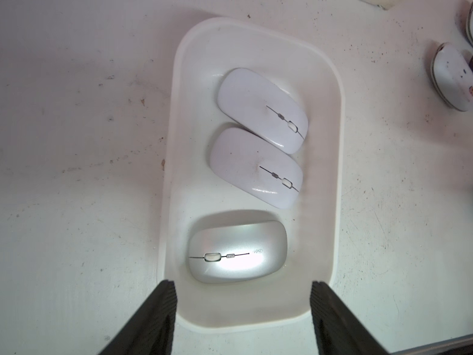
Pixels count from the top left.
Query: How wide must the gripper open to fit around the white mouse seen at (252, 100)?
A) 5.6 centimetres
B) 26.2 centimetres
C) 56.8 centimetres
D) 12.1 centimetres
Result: A
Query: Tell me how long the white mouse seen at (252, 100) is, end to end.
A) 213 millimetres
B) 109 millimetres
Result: B
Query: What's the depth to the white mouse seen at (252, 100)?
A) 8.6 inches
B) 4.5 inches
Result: A
